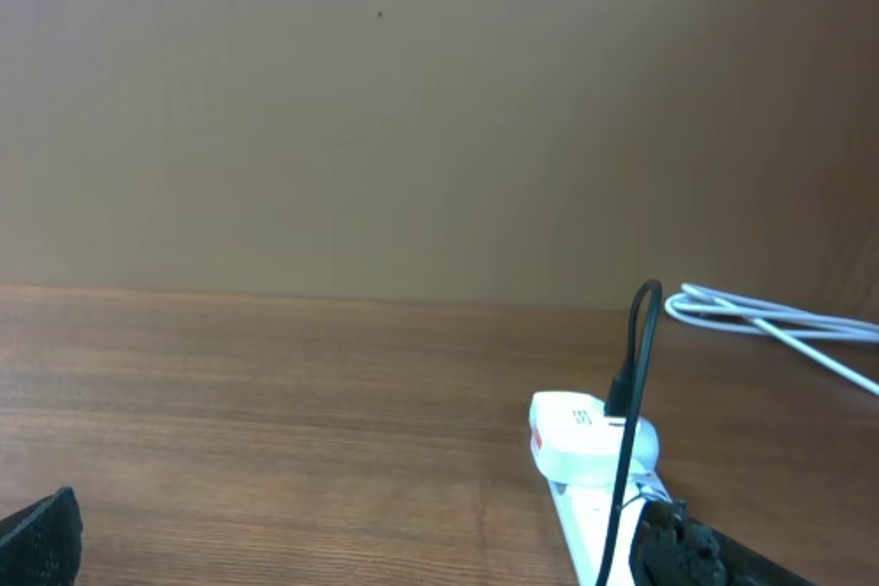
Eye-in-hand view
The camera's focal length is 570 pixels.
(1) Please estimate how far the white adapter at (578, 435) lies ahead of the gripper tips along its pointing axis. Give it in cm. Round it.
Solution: 21 centimeters
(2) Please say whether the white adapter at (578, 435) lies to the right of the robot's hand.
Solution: Yes
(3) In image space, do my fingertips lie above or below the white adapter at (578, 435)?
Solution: Below
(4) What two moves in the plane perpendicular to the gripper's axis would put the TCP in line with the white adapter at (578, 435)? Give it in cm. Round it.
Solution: 13 centimeters to the right and 13 centimeters down
